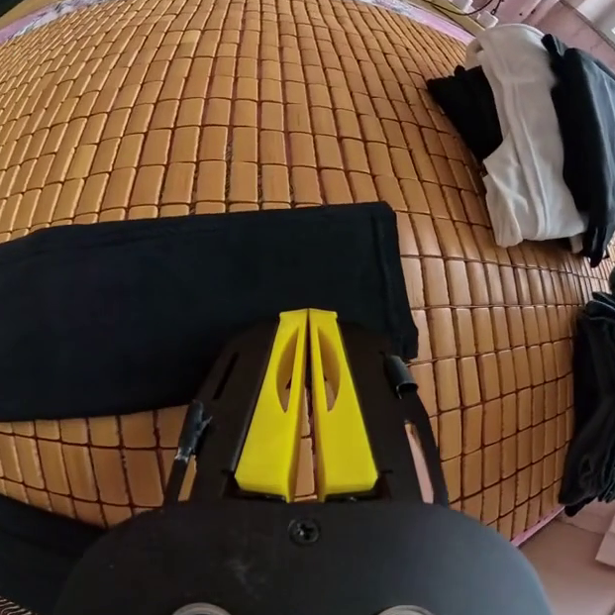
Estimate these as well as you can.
(1) Length of the straight line joining the surface at (385, 78) and the surface at (175, 357)? Tell me briefly.
Solution: Estimated: 41.0 centimeters.
(2) Pick the farther one: the surface at (175, 357) or the surface at (383, 74). Answer in a sentence.
Solution: The surface at (383, 74) is more distant.
(3) Estimate the extra distance from the camera to the surface at (385, 78) compared with the surface at (148, 493). Tell me briefly.
Solution: Roughly 14.5 centimeters.
(4) What's the distance from my viewpoint to the surface at (130, 447)? Answer in a sentence.
Solution: Its depth is about 15.2 centimeters.
